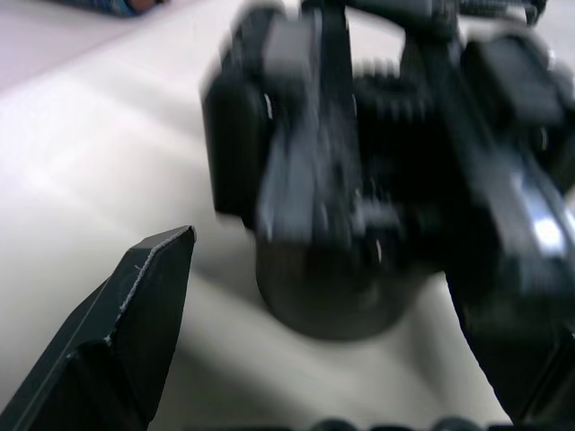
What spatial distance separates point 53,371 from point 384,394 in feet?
0.228

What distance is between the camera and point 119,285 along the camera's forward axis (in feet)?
0.213

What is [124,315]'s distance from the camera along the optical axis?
0.061 meters

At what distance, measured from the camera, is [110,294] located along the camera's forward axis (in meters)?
0.064

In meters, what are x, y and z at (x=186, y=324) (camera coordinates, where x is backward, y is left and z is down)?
(-0.093, 0.026, 0.030)

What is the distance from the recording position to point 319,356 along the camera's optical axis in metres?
0.091

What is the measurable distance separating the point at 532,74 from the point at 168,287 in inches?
3.26

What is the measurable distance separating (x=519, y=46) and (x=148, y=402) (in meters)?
0.099

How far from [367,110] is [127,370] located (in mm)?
63

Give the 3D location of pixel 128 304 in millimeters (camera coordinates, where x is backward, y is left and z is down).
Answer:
(-62, 27, 16)

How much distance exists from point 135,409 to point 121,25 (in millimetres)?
245

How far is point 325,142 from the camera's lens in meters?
0.061

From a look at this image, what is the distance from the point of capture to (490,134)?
0.198 ft

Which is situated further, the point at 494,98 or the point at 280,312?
the point at 280,312

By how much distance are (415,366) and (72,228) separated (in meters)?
0.112

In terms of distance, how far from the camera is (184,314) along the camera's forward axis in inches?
3.74

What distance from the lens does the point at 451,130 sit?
6.1cm

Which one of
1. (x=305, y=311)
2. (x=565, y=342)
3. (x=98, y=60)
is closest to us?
(x=565, y=342)

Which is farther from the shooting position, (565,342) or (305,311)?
(305,311)

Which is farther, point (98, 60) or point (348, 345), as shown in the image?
point (98, 60)

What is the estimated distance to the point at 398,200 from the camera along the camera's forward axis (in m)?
0.067

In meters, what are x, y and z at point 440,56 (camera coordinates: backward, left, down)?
(-0.071, -0.032, -0.032)

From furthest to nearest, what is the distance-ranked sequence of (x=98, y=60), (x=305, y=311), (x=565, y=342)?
1. (x=98, y=60)
2. (x=305, y=311)
3. (x=565, y=342)
